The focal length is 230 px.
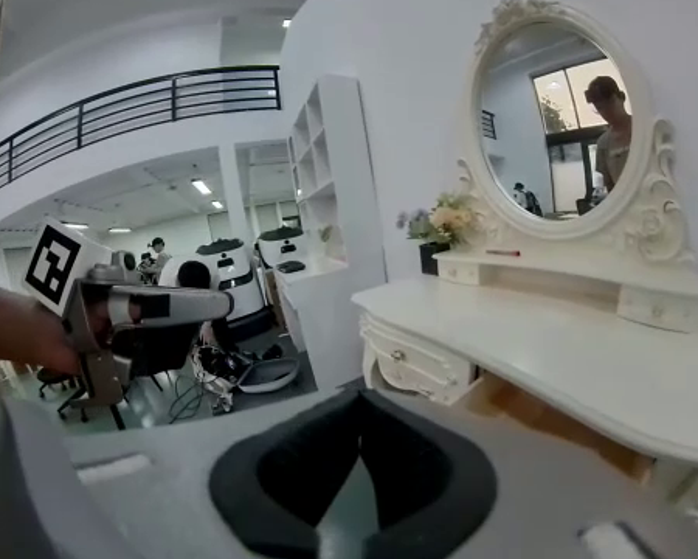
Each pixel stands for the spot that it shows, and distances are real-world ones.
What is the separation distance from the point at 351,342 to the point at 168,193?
14.539ft

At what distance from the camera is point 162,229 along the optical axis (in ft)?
12.853

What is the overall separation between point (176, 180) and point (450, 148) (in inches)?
186.57

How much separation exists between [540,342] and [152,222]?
221.41 inches

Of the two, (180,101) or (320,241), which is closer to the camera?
(320,241)

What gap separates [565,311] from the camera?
41.6 cm

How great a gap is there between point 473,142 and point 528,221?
32.2 cm

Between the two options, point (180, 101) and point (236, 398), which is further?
point (180, 101)

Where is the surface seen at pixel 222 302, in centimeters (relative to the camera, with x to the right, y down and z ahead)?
(-11.4, 2.1, 19.7)

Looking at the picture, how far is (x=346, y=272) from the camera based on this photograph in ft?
4.635

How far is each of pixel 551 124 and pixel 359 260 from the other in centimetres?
115.2

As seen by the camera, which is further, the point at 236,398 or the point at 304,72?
the point at 304,72

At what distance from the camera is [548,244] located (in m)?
0.531

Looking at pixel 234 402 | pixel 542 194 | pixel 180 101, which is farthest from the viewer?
pixel 180 101

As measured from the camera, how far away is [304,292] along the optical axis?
132.9 cm

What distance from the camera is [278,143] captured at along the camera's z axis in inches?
128.32

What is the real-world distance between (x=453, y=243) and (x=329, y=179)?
889mm

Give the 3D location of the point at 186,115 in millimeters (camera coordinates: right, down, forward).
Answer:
(-2403, -2366, 2614)

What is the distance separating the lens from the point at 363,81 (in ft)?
3.826

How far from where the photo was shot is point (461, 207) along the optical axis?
75.2 centimetres

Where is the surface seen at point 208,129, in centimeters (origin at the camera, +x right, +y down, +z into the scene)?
(-204.3, -213.1, 274.2)

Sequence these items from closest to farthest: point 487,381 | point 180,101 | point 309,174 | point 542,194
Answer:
point 487,381
point 542,194
point 309,174
point 180,101

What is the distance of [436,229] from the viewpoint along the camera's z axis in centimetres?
78.6
